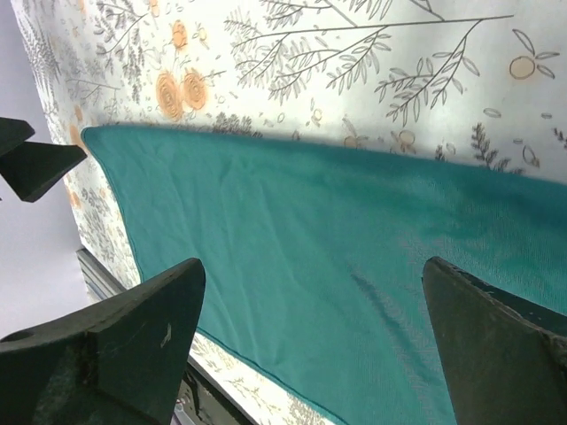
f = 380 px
Give me the range from the camera to the napkin @ (334, 249). [metres] A rough figure will do. Just the number. -> 0.24
depth of the surface at (353, 139)
[metres] A rough figure will do. Just the number. -> 0.20
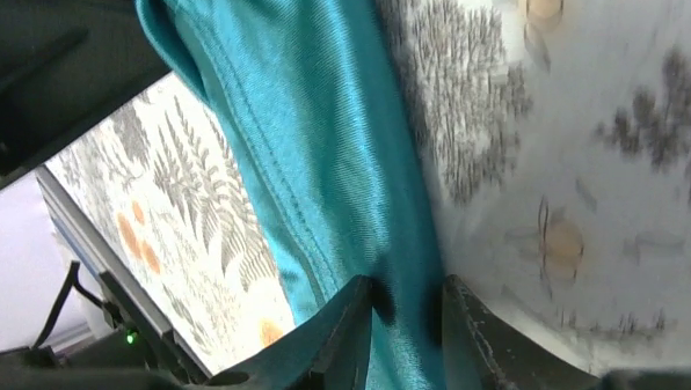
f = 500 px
Give me the range from the camera to the napkin @ (306, 113). [metres] A rough figure will do. Just the number. -> 0.15
depth of the surface at (637, 214)
[metres] A rough figure will do. Just the number. -> 0.10
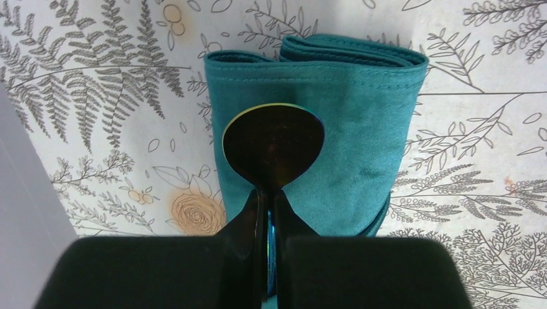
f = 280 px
Give me the range from the camera to the spoon @ (272, 145). [metres] A rough figure will do. Just the number. -> 0.12
depth of the surface at (76, 213)
[metres] A rough figure will do. Just the number. -> 0.22
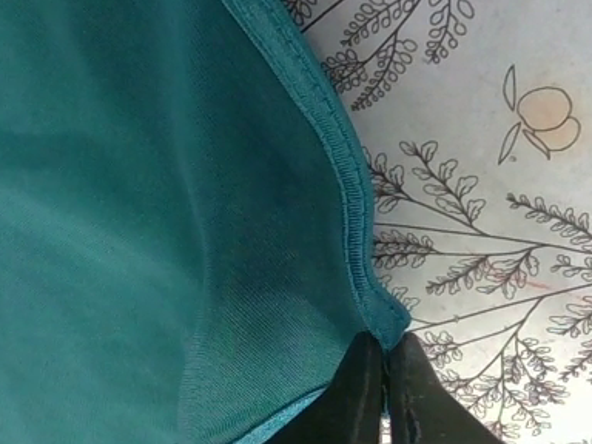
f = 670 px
Give me the range from the camera to the surface at (96, 14). [metres] A rough figure will do. Just the number. -> 0.14
depth of the surface at (62, 53)
[metres] A rough figure will do. Just the number. -> 0.15
